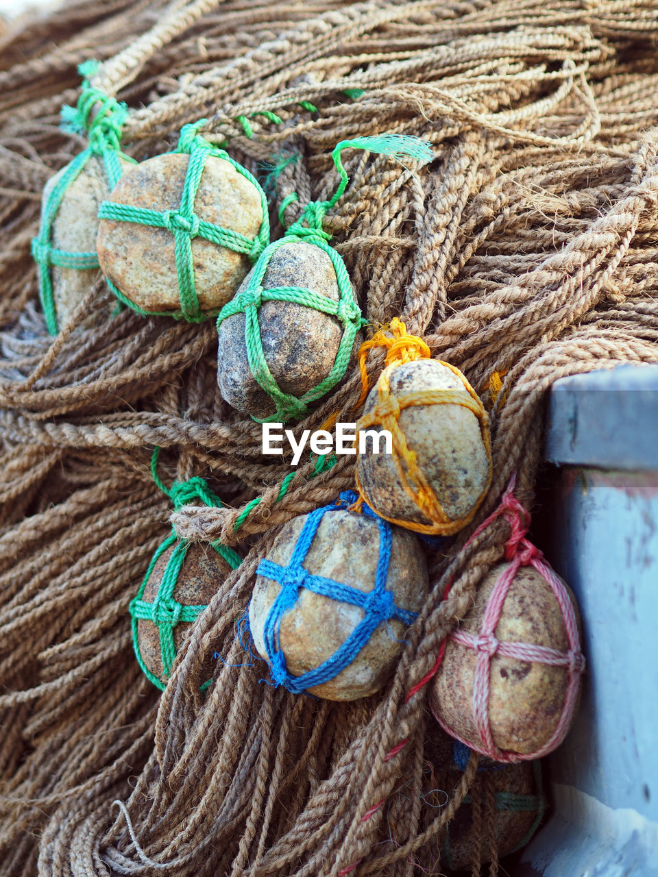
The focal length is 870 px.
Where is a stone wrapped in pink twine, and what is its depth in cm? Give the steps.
Position in the image: (517, 650)
Endpoints: (513, 479), (513, 760)
Size in pixels = 760 - 479 = 281 px
Physical size ≈ 17.0 cm
Distance from the camera = focal length · physical size / size in pixels = 870 · 17.0 / 281 = 52.6 cm
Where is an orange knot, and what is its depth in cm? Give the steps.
Position in the image: (395, 349)
Endpoints: (354, 405), (417, 335)
Size in pixels = √((417 - 354)² + (405 - 335)²) = 94 px
Physical size ≈ 6.5 cm
Distance from the camera = focal length · physical size / size in pixels = 870 · 6.5 / 94 = 60.2 cm
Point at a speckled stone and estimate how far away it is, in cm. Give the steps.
Position in the image: (508, 676)
Endpoints: (480, 745), (534, 569)
Size in pixels = √((534 - 480)² + (745 - 569)²) = 184 px
Physical size ≈ 10.9 cm
Distance from the camera = focal length · physical size / size in pixels = 870 · 10.9 / 184 = 51.5 cm
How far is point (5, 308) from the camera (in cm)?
84.6
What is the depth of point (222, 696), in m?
0.61
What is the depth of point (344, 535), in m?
0.57
